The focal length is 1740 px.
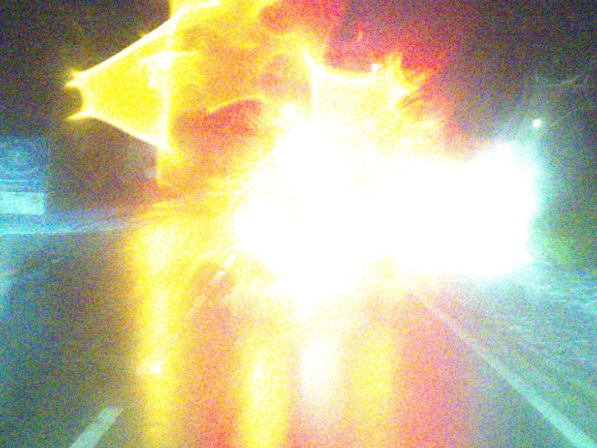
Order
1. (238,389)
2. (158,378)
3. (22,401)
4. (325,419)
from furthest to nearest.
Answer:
(22,401)
(325,419)
(158,378)
(238,389)

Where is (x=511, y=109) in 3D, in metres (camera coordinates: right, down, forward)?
(3.87, -2.07, 31.50)

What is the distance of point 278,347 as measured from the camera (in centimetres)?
1992

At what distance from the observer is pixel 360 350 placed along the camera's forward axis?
65.4 ft

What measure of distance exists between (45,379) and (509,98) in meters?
9.76

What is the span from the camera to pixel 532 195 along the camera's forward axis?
31.5 m

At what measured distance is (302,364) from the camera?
65.5 feet

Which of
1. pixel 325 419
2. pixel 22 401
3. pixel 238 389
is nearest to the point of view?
pixel 238 389

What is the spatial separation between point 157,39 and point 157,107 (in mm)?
5482

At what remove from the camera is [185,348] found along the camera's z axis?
16546 mm

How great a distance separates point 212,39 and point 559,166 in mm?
39535

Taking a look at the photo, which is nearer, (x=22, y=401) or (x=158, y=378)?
(x=158, y=378)

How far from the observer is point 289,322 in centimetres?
1982

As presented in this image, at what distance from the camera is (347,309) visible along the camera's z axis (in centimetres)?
1991

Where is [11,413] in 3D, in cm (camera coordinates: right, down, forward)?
(-512, 335, 3124)

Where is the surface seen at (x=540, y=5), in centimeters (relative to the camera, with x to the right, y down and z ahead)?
(537, -480, 3842)

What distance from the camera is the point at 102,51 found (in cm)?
6847

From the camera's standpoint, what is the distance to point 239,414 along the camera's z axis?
1180 centimetres

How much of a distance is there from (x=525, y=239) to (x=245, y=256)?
1259 centimetres

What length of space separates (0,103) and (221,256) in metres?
12.5

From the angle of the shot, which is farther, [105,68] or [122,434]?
[105,68]

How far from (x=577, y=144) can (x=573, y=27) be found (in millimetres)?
7024

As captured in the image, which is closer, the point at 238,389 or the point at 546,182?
the point at 238,389
